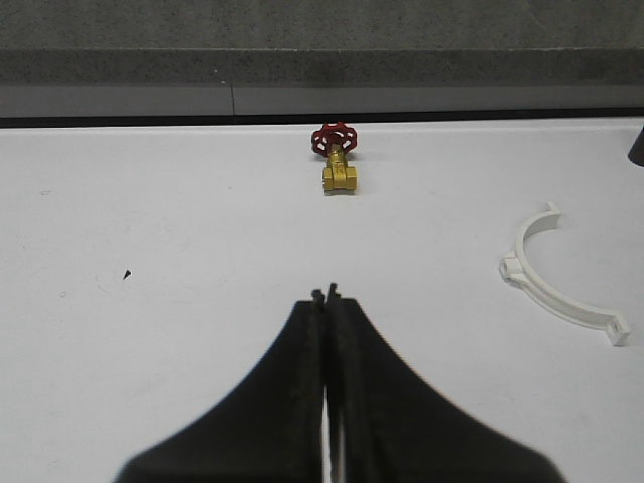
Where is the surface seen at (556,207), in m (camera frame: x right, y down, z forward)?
(0.229, -0.011, 0.485)

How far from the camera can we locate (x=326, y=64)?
0.561m

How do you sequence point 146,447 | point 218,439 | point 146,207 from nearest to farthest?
point 218,439 < point 146,447 < point 146,207

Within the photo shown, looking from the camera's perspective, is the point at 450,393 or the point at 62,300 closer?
the point at 450,393

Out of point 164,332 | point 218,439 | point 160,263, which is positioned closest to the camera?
point 218,439

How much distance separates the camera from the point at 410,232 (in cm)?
47.9

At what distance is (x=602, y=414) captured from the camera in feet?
1.149

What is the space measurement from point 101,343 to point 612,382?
384 mm

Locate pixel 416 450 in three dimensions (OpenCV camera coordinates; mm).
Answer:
(11, 28, 61)

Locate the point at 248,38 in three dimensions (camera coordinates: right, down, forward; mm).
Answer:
(-84, -202, 554)

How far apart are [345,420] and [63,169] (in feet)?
1.764

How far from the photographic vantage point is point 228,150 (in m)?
0.568

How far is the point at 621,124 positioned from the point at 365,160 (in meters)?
0.339

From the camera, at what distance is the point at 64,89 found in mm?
560

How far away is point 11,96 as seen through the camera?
56.2cm

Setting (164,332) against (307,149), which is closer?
(164,332)

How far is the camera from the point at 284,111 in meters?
0.604

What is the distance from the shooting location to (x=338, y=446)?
9.2 centimetres

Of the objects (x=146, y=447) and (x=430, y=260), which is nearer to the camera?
(x=146, y=447)

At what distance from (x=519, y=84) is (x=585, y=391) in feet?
1.225

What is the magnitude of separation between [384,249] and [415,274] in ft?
0.127

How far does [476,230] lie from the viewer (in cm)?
48.3

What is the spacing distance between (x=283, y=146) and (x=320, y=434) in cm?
51.2
